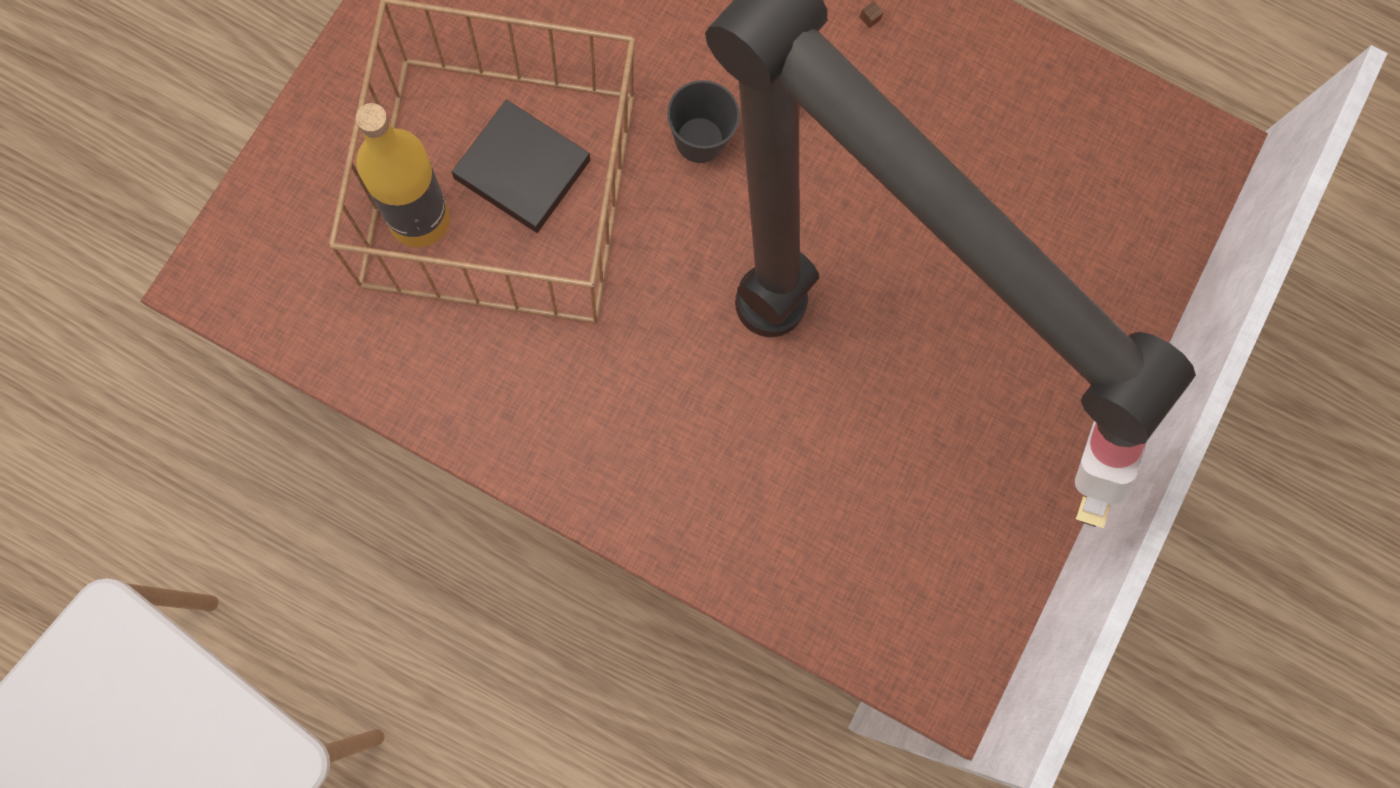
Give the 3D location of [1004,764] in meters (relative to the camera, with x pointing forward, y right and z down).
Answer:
(1.353, 0.326, 0.396)

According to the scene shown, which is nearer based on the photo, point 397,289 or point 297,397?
point 397,289

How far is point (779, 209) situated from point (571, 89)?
1.580 feet

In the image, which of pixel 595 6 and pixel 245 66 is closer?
pixel 595 6

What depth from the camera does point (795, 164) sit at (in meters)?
1.176

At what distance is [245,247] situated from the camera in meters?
1.542

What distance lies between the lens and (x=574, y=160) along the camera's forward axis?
5.120 feet

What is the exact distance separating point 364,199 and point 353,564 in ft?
3.008

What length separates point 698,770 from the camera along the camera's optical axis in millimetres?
2233

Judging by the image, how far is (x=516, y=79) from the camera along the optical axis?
62.94 inches

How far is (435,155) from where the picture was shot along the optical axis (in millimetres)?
1580

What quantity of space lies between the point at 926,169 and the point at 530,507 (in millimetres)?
698

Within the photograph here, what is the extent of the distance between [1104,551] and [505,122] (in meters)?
0.873

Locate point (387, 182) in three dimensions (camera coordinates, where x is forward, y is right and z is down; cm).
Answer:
(135.8, -33.5, -22.7)

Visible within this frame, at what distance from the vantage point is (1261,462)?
2405mm

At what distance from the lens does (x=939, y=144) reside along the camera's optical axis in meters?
1.621

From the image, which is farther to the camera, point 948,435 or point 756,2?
point 948,435
